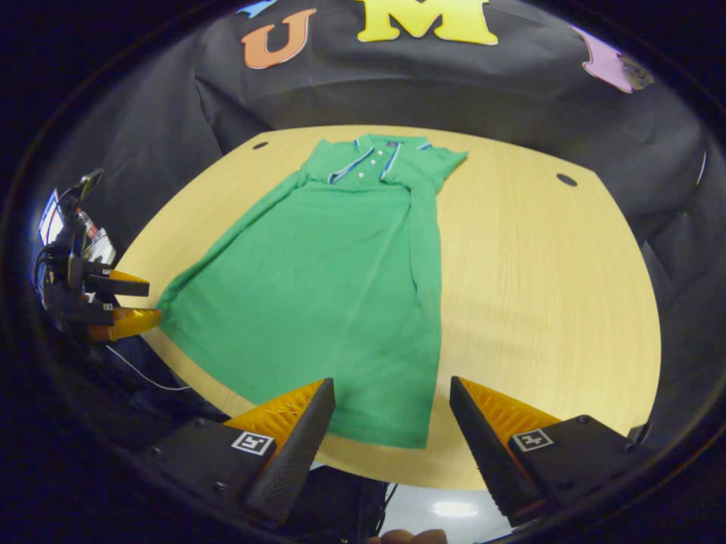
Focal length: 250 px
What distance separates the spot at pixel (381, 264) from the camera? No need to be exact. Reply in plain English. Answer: 28 cm from the camera.
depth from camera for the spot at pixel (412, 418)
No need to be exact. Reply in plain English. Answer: Looks like 17 cm.
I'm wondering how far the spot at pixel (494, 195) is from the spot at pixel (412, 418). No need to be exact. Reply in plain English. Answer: That's roughly 38 cm.
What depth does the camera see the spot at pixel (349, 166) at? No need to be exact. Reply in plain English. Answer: Around 42 cm.
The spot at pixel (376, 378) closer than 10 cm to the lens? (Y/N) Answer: N.
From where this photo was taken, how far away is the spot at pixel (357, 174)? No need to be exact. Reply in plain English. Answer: Roughly 40 cm.
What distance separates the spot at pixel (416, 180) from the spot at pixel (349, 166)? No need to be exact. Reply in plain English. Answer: approx 14 cm
